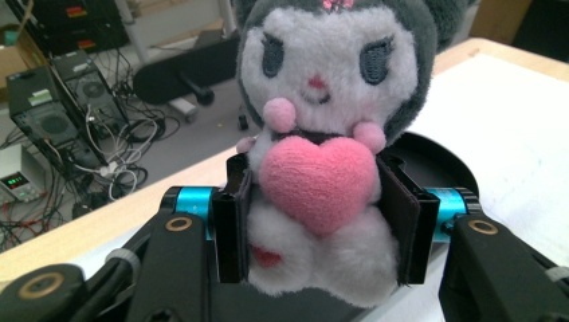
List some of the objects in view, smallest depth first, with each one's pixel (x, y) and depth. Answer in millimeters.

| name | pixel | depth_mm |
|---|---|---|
| black round tray | [426, 161] | 346 |
| cardboard box | [24, 55] | 1691 |

